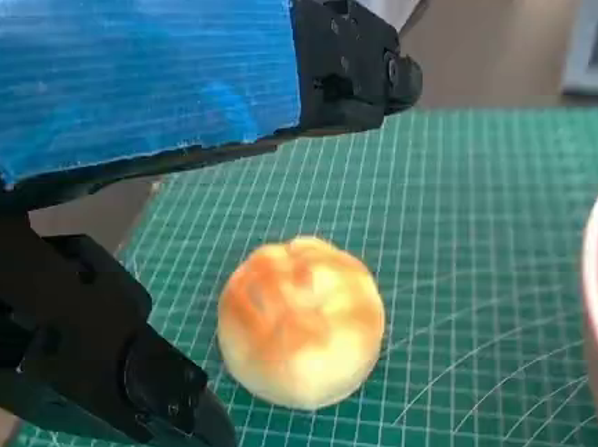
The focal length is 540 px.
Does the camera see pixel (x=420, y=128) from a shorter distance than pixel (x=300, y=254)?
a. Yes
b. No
b
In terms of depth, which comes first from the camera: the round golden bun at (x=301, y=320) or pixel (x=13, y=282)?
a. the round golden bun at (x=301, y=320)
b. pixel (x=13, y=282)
b
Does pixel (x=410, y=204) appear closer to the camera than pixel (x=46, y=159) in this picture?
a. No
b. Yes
a
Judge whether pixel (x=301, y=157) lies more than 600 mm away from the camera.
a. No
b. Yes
a
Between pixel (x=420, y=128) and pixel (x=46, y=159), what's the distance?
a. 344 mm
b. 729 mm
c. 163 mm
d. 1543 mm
a
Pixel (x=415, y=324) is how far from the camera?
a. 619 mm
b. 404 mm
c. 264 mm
c
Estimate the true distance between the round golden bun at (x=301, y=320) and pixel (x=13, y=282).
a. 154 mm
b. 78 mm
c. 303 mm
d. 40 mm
a
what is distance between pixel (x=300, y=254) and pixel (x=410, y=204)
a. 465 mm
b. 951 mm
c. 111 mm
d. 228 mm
c
